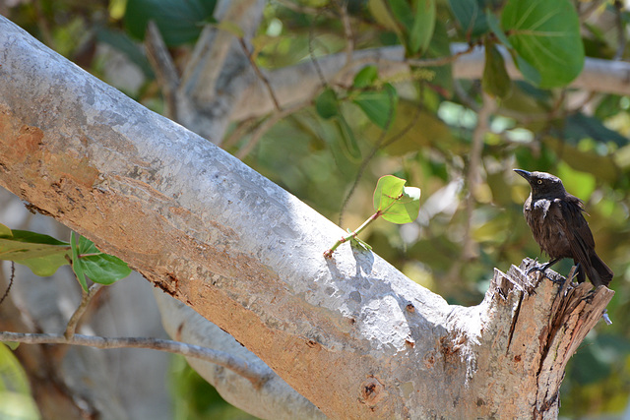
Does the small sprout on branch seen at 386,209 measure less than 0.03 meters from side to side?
No.
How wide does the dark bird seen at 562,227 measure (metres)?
I'd estimate 0.09 meters.
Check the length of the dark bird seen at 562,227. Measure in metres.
I'd put the dark bird seen at 562,227 at 0.23 meters.
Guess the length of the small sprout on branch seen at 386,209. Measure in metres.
0.18 meters, roughly.
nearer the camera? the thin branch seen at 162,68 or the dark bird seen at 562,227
I'd say the dark bird.
